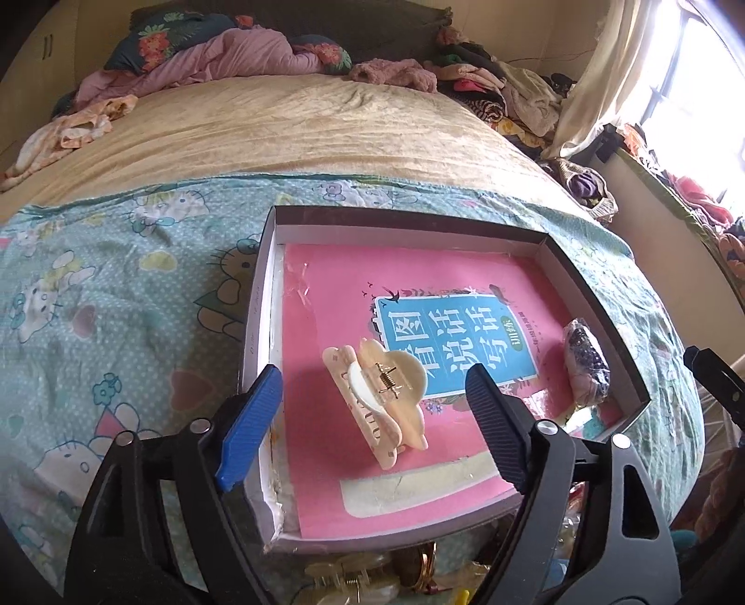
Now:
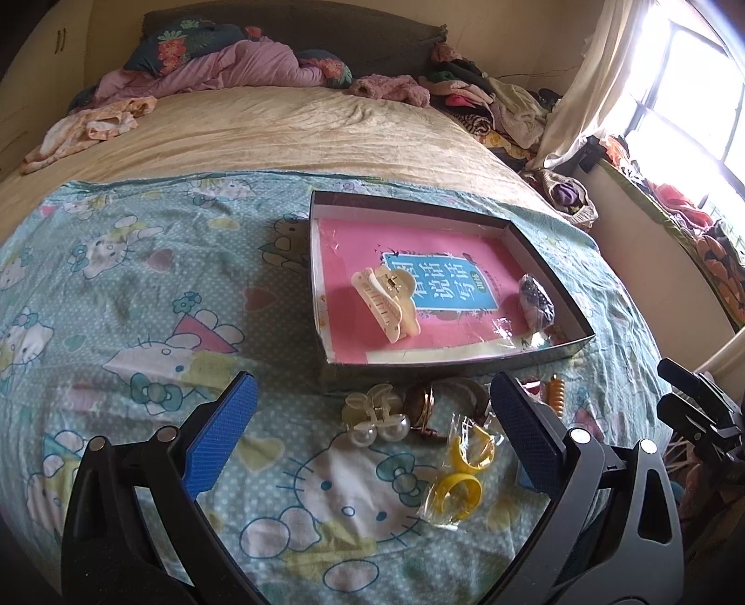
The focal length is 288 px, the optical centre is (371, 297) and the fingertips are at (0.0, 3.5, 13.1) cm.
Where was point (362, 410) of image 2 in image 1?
[329, 581]
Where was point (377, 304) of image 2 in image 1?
[363, 410]
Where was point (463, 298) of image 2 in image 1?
[492, 365]
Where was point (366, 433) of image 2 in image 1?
out of view
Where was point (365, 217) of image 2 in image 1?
[352, 238]
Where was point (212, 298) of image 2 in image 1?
[132, 386]
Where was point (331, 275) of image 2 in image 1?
[294, 344]
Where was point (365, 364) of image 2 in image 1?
[328, 537]
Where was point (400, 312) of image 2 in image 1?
[398, 433]
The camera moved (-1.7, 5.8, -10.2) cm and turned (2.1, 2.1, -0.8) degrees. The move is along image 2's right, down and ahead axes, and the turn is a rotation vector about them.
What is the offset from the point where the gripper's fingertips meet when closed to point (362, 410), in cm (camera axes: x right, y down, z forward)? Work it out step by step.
In image 1: (329, 581)
Lens distortion: too large to triangulate
Estimated depth ≈ 17.9 cm
Right of the camera ≈ -0.6 cm
Down from the camera ≈ 7.4 cm
Offset = (right, down, depth) - fingertips = (-0.6, 7.4, 17.9) - (0.0, 3.5, 13.1) = (-0.6, 3.9, 4.8) cm
Would closing now pinch that exact spot? no
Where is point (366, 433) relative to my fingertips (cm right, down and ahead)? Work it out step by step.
In image 1: out of view, so can't triangulate
Estimated depth ≈ 16.9 cm
Right of the camera ≈ -0.4 cm
Down from the camera ≈ 8.7 cm
Offset = (right, down, depth) - fingertips = (-0.4, 8.7, 16.9) - (0.0, 3.5, 13.1) = (-0.4, 5.2, 3.8) cm
Would closing now pinch that exact spot? no
